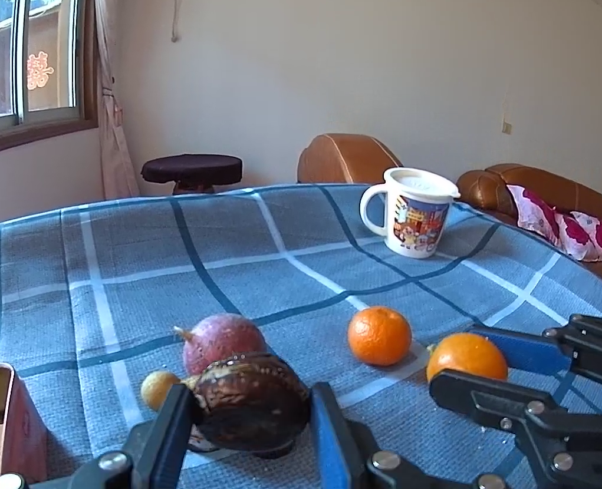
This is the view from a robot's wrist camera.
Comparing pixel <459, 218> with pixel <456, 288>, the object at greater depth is pixel <459, 218>.
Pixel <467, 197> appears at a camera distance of 2436 millimetres.
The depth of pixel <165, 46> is 2112 millimetres.
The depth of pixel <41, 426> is 143 millimetres.
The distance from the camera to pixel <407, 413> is 205 millimetres.
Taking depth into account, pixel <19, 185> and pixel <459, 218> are 1679 millimetres apart.
